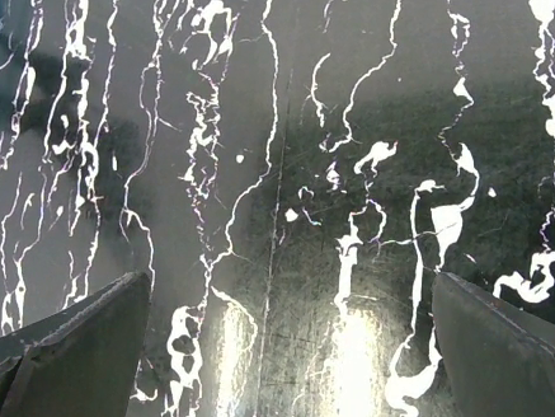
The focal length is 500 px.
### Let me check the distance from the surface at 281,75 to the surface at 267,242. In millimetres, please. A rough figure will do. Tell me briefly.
It's about 93 millimeters.

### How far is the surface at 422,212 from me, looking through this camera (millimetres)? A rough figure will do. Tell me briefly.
225 millimeters or so.

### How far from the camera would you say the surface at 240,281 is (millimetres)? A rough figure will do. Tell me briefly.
Close to 269 millimeters.

